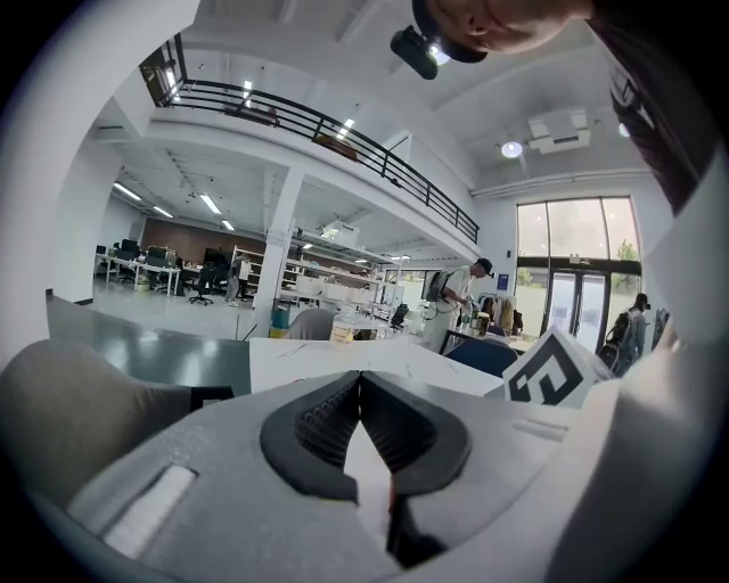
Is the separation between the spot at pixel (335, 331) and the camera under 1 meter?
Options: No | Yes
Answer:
Yes
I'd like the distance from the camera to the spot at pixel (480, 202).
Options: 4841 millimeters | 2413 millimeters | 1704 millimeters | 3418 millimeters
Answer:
4841 millimeters
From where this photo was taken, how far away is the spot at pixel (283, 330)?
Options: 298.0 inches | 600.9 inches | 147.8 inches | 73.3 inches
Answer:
73.3 inches
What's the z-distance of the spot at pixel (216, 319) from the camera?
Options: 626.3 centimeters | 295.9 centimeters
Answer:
295.9 centimeters
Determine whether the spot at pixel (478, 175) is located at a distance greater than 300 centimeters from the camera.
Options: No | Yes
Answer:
Yes
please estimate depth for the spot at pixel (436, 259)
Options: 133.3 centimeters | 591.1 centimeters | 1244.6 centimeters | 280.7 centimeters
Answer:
591.1 centimeters
